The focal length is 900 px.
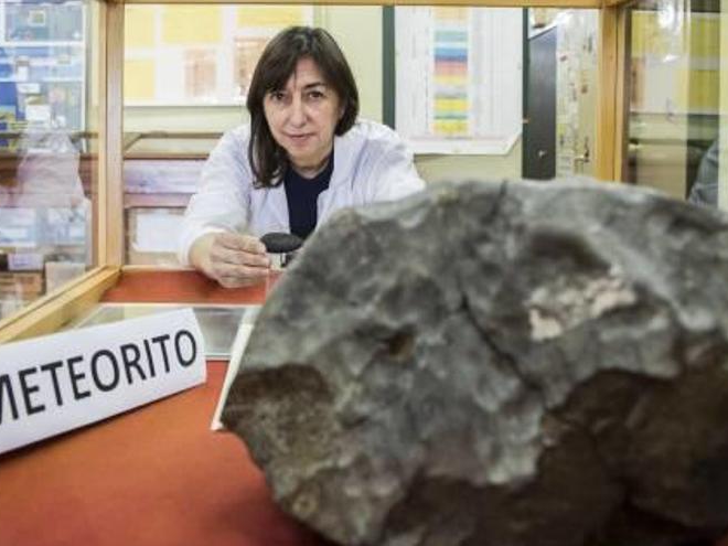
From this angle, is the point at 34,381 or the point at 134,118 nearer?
the point at 34,381

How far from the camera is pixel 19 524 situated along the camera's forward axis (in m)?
0.59

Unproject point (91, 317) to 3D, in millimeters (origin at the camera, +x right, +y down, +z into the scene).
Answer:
(-373, 60, 1227)

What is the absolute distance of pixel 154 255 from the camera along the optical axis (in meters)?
2.13

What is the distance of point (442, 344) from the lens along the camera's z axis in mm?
498

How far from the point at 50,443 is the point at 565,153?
206cm

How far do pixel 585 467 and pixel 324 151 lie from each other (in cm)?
110

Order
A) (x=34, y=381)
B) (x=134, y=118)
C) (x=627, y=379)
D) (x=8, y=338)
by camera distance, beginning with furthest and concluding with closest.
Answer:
(x=134, y=118) > (x=8, y=338) > (x=34, y=381) > (x=627, y=379)

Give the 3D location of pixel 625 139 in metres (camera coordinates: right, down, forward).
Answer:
(0.47, -0.24, 1.61)

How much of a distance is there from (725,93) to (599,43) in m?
0.24

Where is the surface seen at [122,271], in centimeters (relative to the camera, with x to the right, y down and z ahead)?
(-43, 0, 160)

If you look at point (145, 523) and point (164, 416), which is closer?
point (145, 523)

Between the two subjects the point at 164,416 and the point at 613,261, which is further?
the point at 164,416

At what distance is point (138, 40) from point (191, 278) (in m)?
1.61

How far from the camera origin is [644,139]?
1653 mm

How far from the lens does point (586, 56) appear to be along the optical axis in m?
2.07

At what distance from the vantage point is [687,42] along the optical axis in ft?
5.30

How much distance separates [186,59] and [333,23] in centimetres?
50

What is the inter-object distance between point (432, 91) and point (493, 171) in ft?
1.12

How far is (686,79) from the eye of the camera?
5.39 feet

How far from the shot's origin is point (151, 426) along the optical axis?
31.4 inches

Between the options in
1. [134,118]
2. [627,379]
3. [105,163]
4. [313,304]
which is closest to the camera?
[627,379]

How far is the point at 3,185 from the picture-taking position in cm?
170
